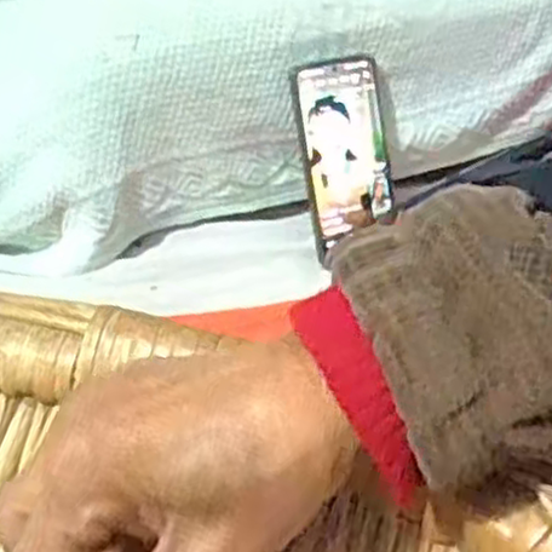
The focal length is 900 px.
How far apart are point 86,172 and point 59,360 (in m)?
0.351

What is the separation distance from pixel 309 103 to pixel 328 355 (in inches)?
19.23

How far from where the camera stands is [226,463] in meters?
0.239

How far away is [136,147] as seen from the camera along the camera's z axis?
2.231 feet

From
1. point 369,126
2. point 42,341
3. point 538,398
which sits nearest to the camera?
point 538,398

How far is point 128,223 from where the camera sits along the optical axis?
706 mm

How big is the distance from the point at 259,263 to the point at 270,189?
0.212 feet

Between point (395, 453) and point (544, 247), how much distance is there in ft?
0.223

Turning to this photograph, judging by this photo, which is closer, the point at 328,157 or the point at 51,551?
the point at 51,551

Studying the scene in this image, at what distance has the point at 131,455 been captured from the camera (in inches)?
9.35

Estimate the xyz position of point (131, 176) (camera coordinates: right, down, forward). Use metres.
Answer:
(-0.113, -0.078, 0.690)

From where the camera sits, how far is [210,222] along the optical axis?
739 millimetres

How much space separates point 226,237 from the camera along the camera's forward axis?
737 mm

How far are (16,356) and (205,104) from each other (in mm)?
388

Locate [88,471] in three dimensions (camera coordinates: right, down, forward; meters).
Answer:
(-0.049, 0.052, 0.237)

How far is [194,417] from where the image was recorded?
0.801ft

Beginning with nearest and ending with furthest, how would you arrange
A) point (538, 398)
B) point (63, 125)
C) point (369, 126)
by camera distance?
point (538, 398)
point (63, 125)
point (369, 126)

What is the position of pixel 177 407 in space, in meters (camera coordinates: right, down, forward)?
(-0.027, 0.036, 0.247)

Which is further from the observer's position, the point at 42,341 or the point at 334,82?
the point at 334,82

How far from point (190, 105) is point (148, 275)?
135 mm

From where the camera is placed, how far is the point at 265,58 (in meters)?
0.694

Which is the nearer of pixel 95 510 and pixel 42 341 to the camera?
pixel 95 510

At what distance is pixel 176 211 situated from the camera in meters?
0.725
